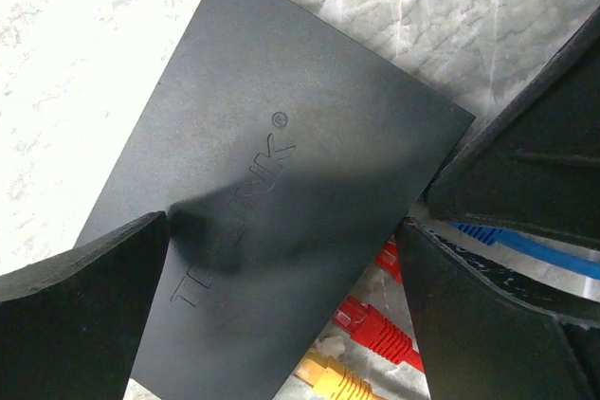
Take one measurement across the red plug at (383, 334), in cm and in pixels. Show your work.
True size ≈ 1.3 cm
Opposite edges: (372, 351), (392, 323)
Apparent size = √((392 - 372)² + (351 - 323)²) = 34 px
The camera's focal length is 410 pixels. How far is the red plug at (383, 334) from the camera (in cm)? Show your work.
Distance = focal length · true size / apparent size = 410 · 1.3 / 34 = 15.7 cm
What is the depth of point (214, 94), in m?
0.143
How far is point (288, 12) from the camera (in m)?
0.135
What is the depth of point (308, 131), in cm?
14.0
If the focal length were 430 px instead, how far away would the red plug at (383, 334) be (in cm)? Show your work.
Distance = focal length · true size / apparent size = 430 · 1.3 / 34 = 16.4 cm
